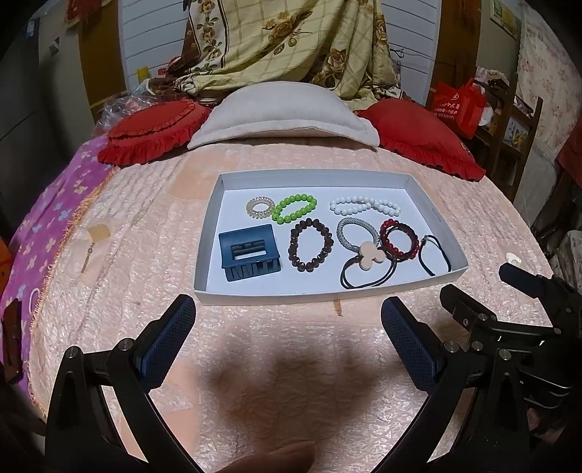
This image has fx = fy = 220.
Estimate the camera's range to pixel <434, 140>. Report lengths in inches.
17.5 inches
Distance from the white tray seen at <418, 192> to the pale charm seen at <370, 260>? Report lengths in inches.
7.3 inches
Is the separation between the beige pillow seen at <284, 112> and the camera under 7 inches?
no
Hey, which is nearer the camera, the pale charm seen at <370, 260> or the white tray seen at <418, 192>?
the pale charm
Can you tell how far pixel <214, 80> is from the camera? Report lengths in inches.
27.3 inches
